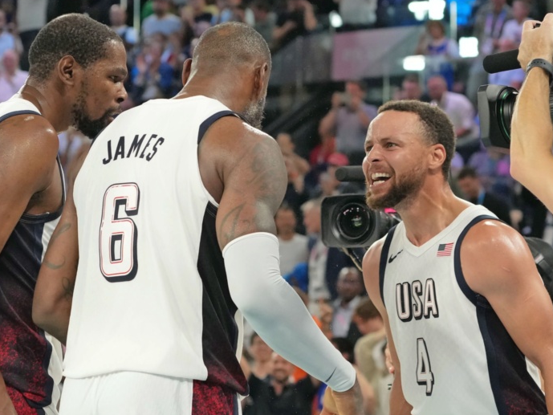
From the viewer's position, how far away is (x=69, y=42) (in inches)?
157

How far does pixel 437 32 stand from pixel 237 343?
8982mm

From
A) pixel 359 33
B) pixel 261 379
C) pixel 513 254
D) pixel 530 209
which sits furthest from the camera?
pixel 359 33

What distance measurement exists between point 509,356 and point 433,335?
28 centimetres

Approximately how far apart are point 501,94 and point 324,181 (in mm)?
7463

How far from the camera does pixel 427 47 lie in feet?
38.9

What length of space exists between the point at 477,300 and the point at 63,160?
27.8 ft

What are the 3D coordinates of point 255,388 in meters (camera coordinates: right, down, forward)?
(-0.16, 1.36, 8.75)

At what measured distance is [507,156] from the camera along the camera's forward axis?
34.3ft

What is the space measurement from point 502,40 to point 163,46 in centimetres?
415

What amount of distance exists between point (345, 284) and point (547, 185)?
21.6 feet

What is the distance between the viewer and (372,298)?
467cm

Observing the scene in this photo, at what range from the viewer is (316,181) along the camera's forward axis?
11.6 meters

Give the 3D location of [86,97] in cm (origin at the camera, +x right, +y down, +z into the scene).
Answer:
(-66, -38, 400)

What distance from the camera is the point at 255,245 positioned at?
3.15 m

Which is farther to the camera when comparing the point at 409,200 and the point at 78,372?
the point at 409,200

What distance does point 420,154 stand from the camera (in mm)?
4460

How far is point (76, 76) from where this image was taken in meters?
3.99

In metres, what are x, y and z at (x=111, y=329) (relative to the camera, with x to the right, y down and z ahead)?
(-0.46, 0.34, 3.26)

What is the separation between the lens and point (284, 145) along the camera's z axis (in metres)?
11.8

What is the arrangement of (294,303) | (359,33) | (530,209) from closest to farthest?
(294,303) < (530,209) < (359,33)

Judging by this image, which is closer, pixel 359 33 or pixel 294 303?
pixel 294 303

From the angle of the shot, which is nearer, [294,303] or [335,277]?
[294,303]
